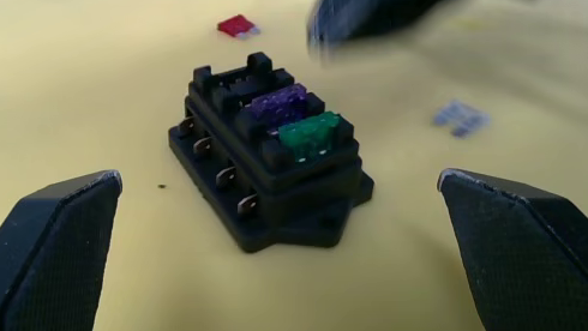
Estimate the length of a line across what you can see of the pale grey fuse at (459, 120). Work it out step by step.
Physical size ≈ 1.8 cm
Opposite edges: (439, 110), (478, 129)
Apparent size = √((478 − 439)² + (129 − 110)²) = 43 px
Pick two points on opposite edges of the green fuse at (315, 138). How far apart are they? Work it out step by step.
Physical size ≈ 1.2 cm
Opposite edges: (309, 118), (321, 154)
Apparent size = √((321 − 309)² + (154 − 118)²) = 38 px
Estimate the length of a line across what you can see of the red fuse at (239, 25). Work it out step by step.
Physical size ≈ 1.9 cm
Opposite edges: (221, 32), (252, 22)
Apparent size = √((252 − 221)² + (32 − 22)²) = 33 px
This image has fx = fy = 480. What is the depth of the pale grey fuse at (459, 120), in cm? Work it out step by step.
Distance from the camera = focal length × physical size / apparent size = 480 × 1.8 / 43 = 20.1 cm
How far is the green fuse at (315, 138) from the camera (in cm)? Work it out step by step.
Distance from the camera = focal length × physical size / apparent size = 480 × 1.2 / 38 = 15.2 cm
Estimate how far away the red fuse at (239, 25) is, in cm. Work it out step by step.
Distance from the camera = focal length × physical size / apparent size = 480 × 1.9 / 33 = 27.6 cm
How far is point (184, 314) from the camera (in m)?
0.134
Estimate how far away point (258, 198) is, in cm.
15.4
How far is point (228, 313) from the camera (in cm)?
13.5
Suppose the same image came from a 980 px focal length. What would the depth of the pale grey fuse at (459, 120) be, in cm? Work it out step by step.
Distance from the camera = focal length × physical size / apparent size = 980 × 1.8 / 43 = 41.0 cm
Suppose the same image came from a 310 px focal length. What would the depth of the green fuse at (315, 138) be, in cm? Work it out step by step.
Distance from the camera = focal length × physical size / apparent size = 310 × 1.2 / 38 = 9.8 cm
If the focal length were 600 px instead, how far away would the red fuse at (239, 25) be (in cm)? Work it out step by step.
Distance from the camera = focal length × physical size / apparent size = 600 × 1.9 / 33 = 34.5 cm
